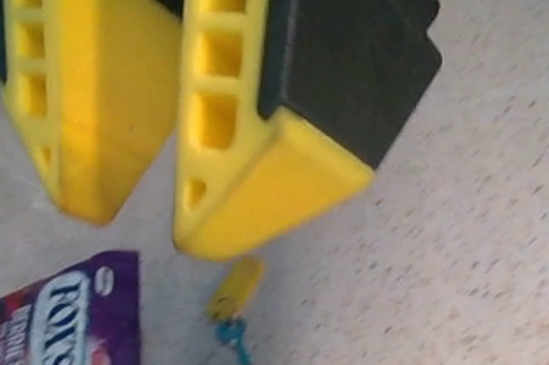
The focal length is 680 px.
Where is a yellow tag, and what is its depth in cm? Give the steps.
Location: (236, 289)
Opposite edges: (217, 321), (256, 258)
Apparent size = sqrt((256 - 217)**2 + (321 - 258)**2) = 74 px
Real size ~ 4.6 cm
Depth = focal length * real size / apparent size = 680 * 4.6 / 74 = 42.3 cm
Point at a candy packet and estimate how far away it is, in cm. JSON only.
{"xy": [46, 355], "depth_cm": 39.4}
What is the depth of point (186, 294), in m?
0.428
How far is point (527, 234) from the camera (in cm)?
35.8
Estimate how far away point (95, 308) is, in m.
0.420
